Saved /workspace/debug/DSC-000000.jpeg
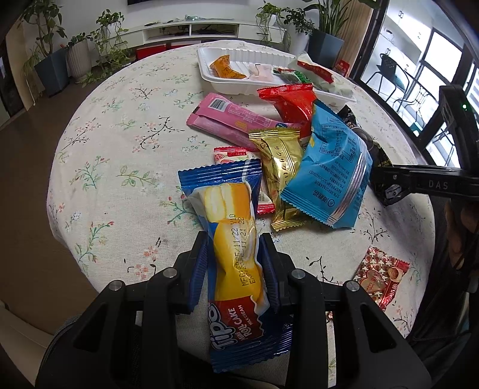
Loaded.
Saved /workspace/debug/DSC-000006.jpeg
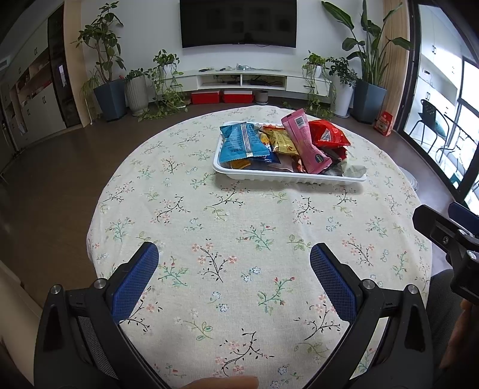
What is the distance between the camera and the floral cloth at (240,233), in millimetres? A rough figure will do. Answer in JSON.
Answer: {"estimate_mm": 236}
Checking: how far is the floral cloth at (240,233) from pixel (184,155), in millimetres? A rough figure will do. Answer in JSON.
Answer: {"estimate_mm": 218}
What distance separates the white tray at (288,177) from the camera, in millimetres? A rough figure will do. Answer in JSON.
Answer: {"estimate_mm": 279}
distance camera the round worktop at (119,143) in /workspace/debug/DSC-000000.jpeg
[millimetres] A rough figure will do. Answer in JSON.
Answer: {"estimate_mm": 172}
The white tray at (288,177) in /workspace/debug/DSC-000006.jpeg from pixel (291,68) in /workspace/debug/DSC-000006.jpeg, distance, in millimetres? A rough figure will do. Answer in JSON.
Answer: {"estimate_mm": 2458}
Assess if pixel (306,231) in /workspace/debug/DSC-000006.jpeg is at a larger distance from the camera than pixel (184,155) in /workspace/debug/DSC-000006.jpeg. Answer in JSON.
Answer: {"estimate": false}
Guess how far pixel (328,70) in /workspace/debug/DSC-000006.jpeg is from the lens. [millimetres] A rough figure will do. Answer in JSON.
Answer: {"estimate_mm": 1794}
